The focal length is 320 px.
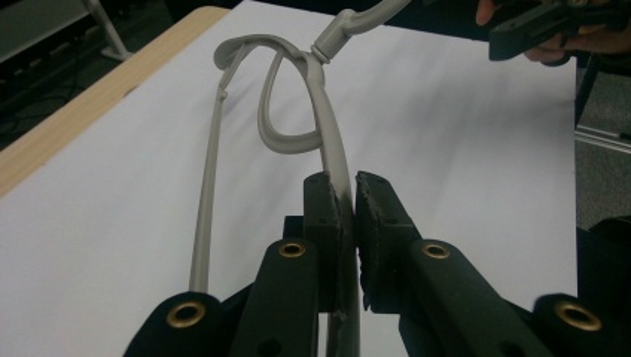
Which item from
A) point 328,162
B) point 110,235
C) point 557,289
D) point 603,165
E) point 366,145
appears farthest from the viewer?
point 603,165

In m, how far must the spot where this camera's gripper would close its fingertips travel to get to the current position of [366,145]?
0.238

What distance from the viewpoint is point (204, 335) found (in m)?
0.053

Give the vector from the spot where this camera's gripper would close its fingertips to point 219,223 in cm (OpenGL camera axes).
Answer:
(-9.7, -3.3, -18.0)

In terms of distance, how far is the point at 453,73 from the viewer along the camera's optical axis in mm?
409

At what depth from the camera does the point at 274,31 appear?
1.615 ft

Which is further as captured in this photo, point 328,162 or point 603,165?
point 603,165

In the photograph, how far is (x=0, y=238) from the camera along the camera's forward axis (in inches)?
11.52

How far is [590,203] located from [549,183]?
3.495 feet

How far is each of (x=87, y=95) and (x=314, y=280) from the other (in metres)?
0.514

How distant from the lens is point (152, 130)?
14.61 inches

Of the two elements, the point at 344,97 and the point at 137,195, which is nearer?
the point at 137,195

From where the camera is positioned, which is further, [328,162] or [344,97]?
[344,97]

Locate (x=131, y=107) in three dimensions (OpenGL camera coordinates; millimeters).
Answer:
(-227, 88, -396)

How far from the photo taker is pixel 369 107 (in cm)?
37.8

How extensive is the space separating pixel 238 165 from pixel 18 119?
1727mm

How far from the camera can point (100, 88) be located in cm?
45.3

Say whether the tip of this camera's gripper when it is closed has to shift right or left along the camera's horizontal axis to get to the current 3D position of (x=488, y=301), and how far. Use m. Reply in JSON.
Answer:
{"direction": "right", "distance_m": 0.021}

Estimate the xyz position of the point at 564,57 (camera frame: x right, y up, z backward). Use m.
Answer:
(0.219, 0.107, -0.281)

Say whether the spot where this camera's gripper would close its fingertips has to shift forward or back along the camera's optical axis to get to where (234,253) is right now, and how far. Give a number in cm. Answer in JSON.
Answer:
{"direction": "forward", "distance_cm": 16.1}

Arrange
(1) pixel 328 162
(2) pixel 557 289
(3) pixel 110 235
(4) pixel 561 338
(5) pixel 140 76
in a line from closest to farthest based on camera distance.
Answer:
(4) pixel 561 338, (1) pixel 328 162, (2) pixel 557 289, (3) pixel 110 235, (5) pixel 140 76

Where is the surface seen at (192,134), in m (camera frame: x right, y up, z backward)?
(-0.139, 0.050, -0.364)

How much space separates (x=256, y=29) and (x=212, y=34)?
6.9 centimetres

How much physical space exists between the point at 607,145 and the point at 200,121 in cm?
154.1

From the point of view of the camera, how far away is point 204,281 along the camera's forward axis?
0.259 m

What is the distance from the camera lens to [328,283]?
0.263 ft

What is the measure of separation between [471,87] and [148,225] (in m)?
0.388
